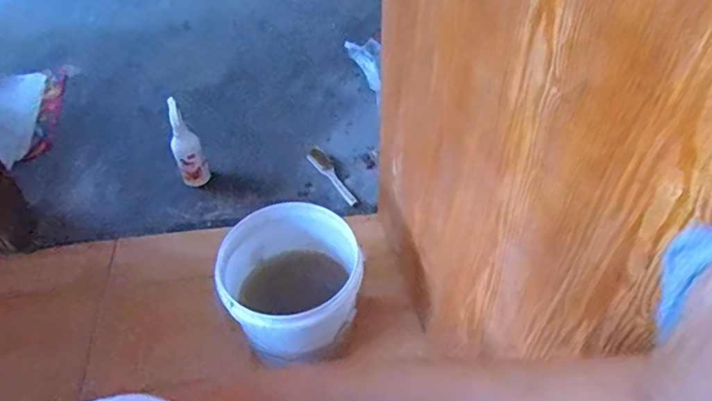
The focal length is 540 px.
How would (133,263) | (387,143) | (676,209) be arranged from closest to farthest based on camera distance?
(676,209) < (387,143) < (133,263)

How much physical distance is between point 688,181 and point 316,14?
170.2 centimetres

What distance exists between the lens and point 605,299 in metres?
0.455

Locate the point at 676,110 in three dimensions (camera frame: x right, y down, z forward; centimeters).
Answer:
(19.9, -5.6, 33.6)

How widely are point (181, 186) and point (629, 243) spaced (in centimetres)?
123.6

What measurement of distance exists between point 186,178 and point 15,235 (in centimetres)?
43.0

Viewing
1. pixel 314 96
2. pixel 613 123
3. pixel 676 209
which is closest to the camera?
pixel 676 209

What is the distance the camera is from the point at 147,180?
4.843 ft

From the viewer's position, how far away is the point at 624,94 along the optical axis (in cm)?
37.7

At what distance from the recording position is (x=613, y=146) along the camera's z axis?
400 millimetres

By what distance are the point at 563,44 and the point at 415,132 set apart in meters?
0.454

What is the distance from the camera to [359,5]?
1.845 metres

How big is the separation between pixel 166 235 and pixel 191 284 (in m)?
0.136

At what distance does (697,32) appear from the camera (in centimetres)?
30.8

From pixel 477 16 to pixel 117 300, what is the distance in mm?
1059

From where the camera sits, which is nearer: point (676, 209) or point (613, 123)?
point (676, 209)

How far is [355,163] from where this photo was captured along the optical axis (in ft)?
4.616

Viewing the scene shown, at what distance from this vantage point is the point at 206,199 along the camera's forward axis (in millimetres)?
1389

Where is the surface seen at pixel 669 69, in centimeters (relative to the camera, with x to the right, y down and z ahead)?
(19.3, -8.1, 33.3)

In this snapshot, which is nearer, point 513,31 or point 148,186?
point 513,31

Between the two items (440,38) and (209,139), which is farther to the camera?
(209,139)

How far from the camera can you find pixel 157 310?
1264 millimetres

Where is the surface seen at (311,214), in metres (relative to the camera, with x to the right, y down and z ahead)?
(-0.085, 0.026, 1.028)
